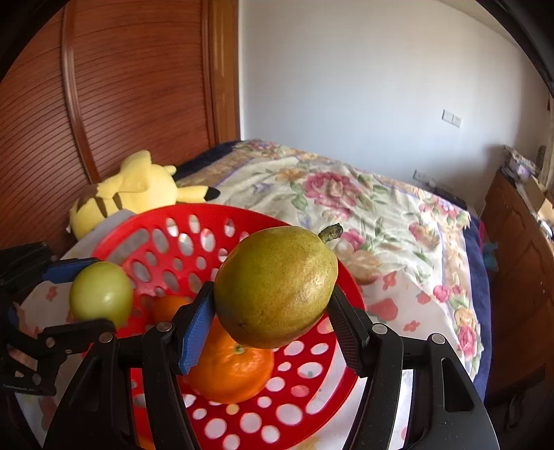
Of the orange at 232,374 and the pear at 277,284, the shallower in depth is the pear.
The z-distance from the camera to the spot at pixel 360,346 is 2.7in.
The front-to-back separation from the spot at pixel 357,371 back to the spot at pixel 225,356 is 2.2in.
The camera is separated from the spot at pixel 385,320 by 15.4in.
The spot at pixel 245,186 lies at roughly 35.3in from the camera.
The photo places the spot at pixel 329,89 at a depth of 56.8in.
The distance between the lens and the spot at pixel 232,364 is 4.7in.
